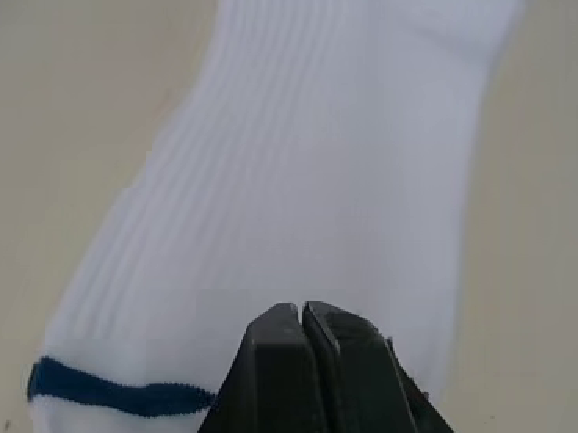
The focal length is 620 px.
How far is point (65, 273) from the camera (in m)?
0.148
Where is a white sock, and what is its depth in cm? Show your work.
Location: (306, 176)
Endpoints: (142, 170), (456, 305)
Apparent span = sqrt((456 - 142)^2 + (305 - 170)^2) = 342 px
True span: about 8.6 cm
Depth = focal length * true span / apparent span = 620 * 8.6 / 342 = 15.6 cm
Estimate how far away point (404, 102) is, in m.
0.174
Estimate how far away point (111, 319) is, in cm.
14.0
